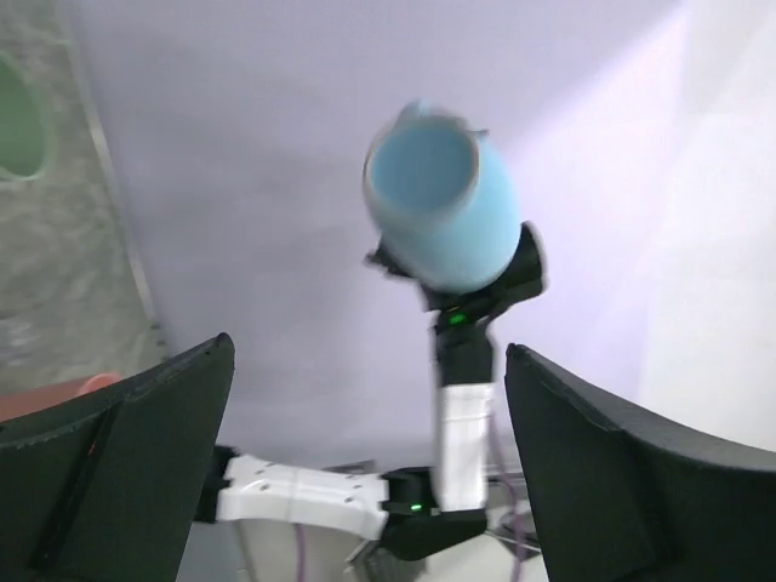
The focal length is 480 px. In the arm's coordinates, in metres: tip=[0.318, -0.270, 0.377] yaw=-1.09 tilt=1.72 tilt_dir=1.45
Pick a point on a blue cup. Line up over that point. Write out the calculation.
Blue cup: pixel (438, 187)
Spot straight below the gripper: left of the picture
Gap right in the picture ≈ -0.068 m, ignoring height (the point only appears right of the landing spot because of the viewpoint)
Gap up in the picture ≈ 0.066 m
Picture right, in the arm's axes = (cos(yaw), sin(yaw)) = (cos(-1.09), sin(-1.09)) = (0.462, -0.887)
Picture up, in the arm's axes = (-sin(yaw), cos(yaw)) = (0.887, 0.462)
Move = gap right · picture right + gap up · picture up = -0.068 · (0.462, -0.887) + 0.066 · (0.887, 0.462) = (0.027, 0.091) m
Target = tip + move = (0.318, -0.270) + (0.027, 0.091) = (0.345, -0.179) m
Distance to move = √(0.027² + 0.091²) = 0.095 m
Lined up to begin with (within 0.02 m)? 0.095 ≥ 0.02, so no
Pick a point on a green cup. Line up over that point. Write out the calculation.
Green cup: pixel (26, 142)
Spot straight below the gripper: left of the picture
Gap right in the picture ≈ -0.194 m, ignoring height (the point only appears right of the landing spot because of the viewpoint)
Gap up in the picture ≈ 0.189 m
Picture right, in the arm's axes = (cos(yaw), sin(yaw)) = (cos(-1.09), sin(-1.09)) = (0.462, -0.887)
Picture up, in the arm's axes = (-sin(yaw), cos(yaw)) = (0.887, 0.462)
Move = gap right · picture right + gap up · picture up = -0.194 · (0.462, -0.887) + 0.189 · (0.887, 0.462) = (0.078, 0.259) m
Target = tip + move = (0.318, -0.270) + (0.078, 0.259) = (0.396, -0.011) m
Distance to move = √(0.078² + 0.259²) = 0.270 m
Lined up to begin with (within 0.02 m)? 0.270 ≥ 0.02, so no
